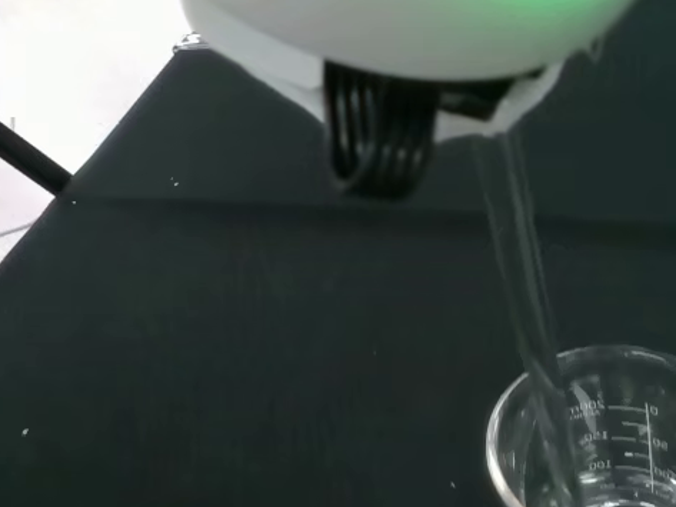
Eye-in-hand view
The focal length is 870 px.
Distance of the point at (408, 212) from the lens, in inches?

19.1 inches

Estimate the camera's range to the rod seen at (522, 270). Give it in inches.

16.9 inches

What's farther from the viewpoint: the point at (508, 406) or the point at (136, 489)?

the point at (136, 489)

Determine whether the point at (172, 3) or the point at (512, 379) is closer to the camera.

the point at (512, 379)

